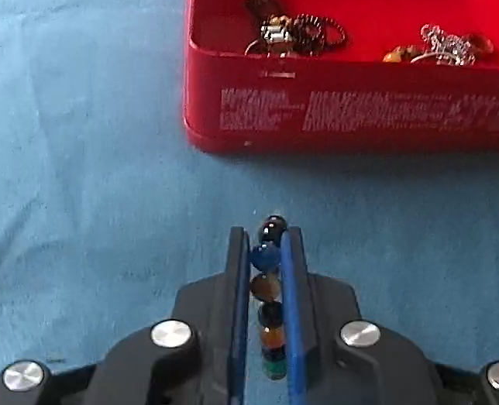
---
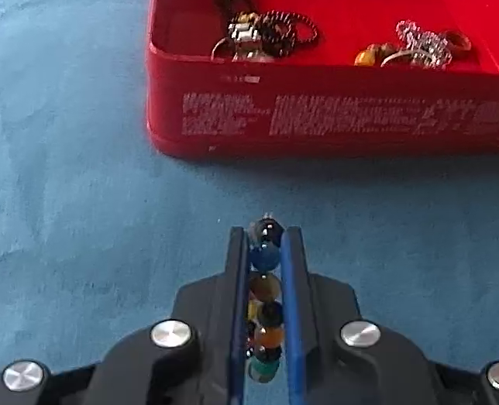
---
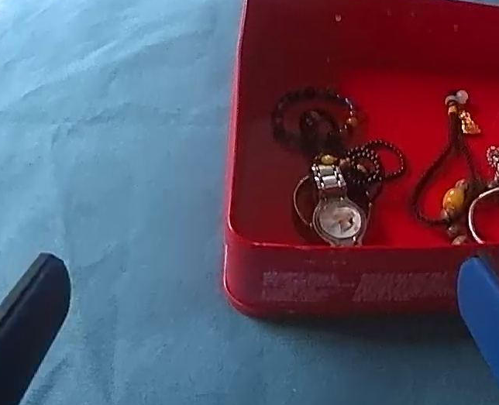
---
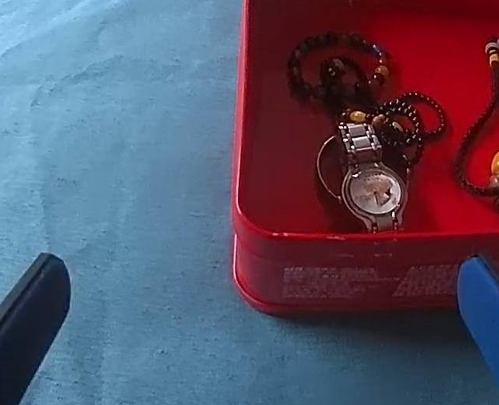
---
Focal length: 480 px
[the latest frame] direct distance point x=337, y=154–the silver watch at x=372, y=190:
1.3 in
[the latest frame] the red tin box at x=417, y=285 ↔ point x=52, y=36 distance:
10.9 in
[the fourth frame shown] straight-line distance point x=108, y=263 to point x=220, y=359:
2.6 in
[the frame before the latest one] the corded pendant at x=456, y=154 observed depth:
12.6 in
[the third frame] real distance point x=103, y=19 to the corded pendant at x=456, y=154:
13.0 in
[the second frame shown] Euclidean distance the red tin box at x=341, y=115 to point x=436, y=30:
7.2 in
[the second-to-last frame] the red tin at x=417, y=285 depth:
8.5 in
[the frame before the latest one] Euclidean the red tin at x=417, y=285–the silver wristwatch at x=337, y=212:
2.6 in
